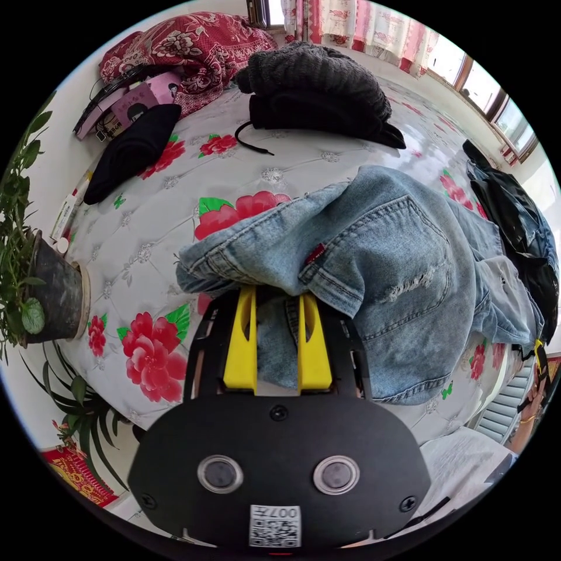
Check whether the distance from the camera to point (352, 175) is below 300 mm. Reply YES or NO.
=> YES
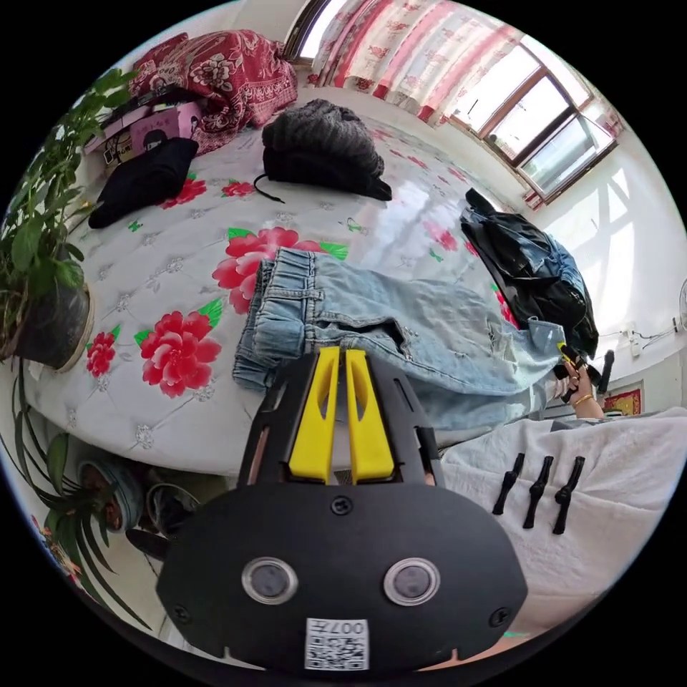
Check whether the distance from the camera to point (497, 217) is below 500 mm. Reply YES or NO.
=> NO
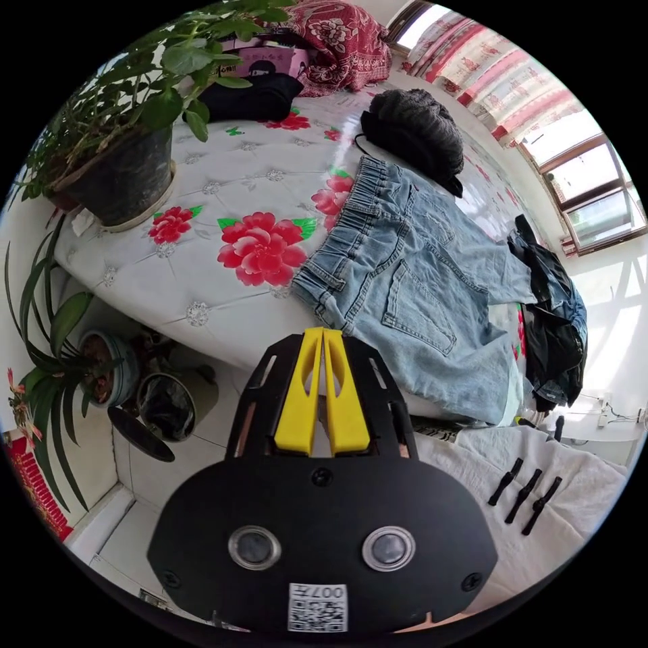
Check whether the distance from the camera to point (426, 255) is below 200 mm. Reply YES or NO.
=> NO
